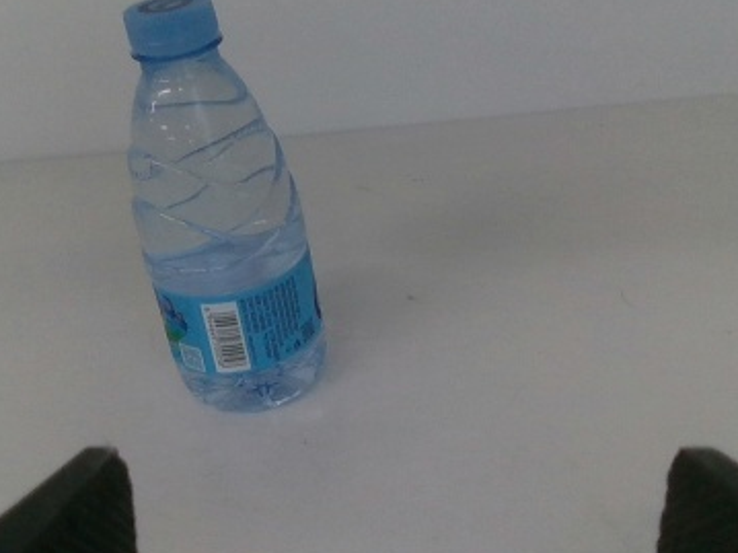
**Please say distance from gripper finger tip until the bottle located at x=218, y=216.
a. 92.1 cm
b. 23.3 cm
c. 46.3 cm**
b

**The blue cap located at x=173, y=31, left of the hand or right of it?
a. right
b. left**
b

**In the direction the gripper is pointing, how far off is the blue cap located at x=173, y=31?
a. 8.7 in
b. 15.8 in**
a

